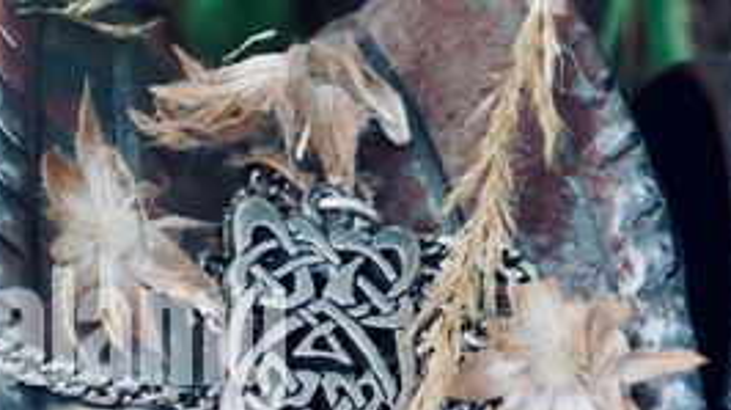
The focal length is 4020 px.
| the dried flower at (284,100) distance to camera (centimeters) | 57.2 |
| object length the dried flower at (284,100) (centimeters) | 3.8 |
